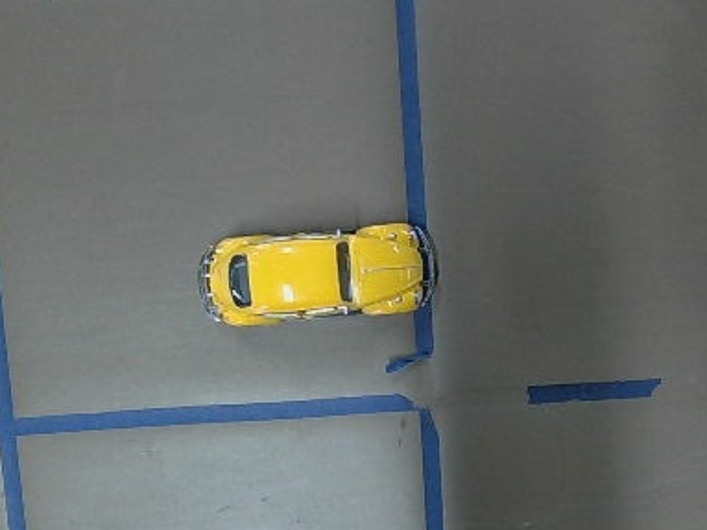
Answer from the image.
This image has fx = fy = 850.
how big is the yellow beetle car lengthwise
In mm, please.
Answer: 128 mm
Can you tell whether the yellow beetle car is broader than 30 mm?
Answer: yes
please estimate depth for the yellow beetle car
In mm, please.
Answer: 447 mm
